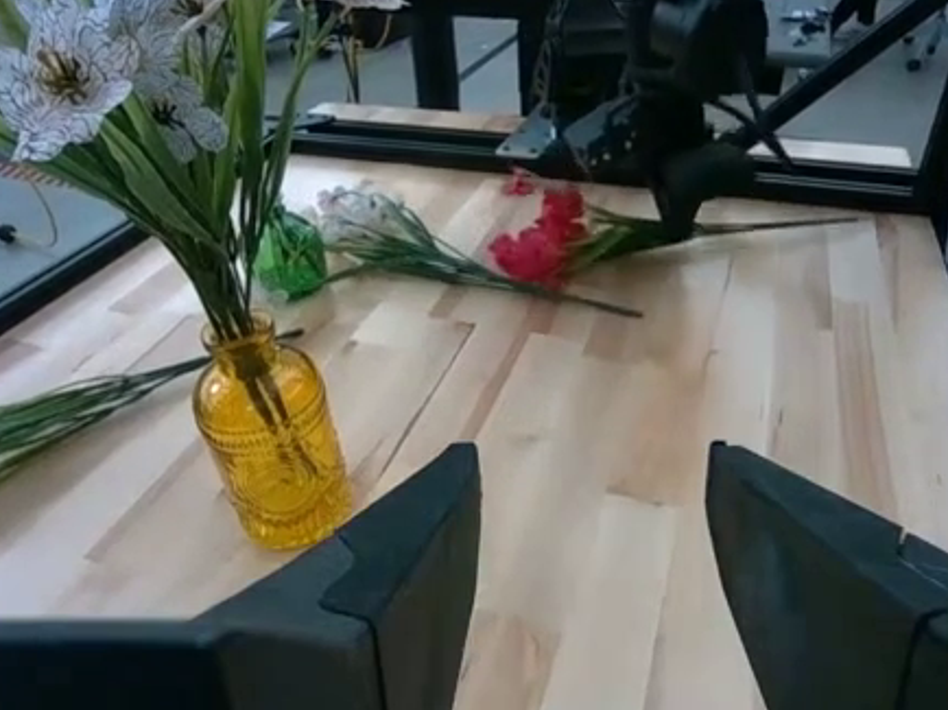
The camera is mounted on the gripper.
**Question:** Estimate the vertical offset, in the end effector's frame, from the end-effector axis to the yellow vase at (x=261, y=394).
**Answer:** Move 0.078 metres down.

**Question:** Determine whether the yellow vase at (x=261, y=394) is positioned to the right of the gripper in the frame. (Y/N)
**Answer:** N.

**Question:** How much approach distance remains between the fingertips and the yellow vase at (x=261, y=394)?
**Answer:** Something like 0.211 metres.

